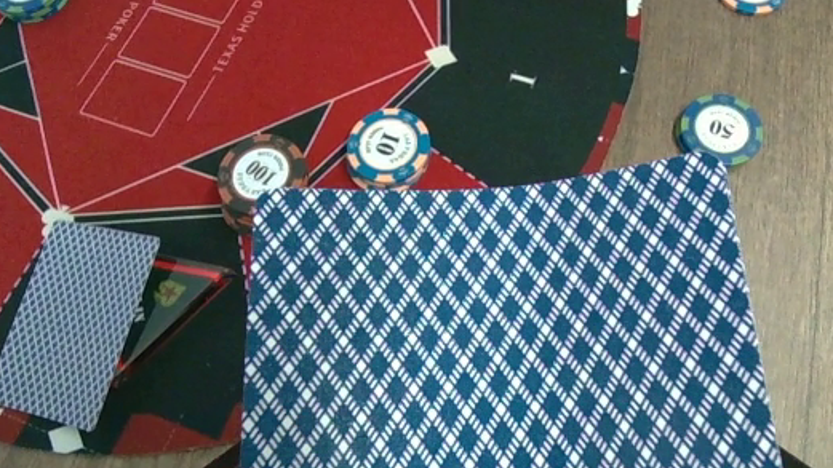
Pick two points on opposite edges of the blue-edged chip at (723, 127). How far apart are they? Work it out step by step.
Physical size ~ 4.1 cm
Edge pixels: (683, 113), (762, 142)
Size in pixels = sqrt((762 - 683)**2 + (142 - 113)**2) = 84 px
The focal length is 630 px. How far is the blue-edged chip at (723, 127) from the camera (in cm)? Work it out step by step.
Depth = focal length * physical size / size in pixels = 630 * 4.1 / 84 = 30.8 cm
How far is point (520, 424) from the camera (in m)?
0.071
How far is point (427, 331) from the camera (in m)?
0.075
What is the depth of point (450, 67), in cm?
32.7
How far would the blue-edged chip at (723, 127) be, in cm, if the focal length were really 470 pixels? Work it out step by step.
Depth = focal length * physical size / size in pixels = 470 * 4.1 / 84 = 22.9 cm
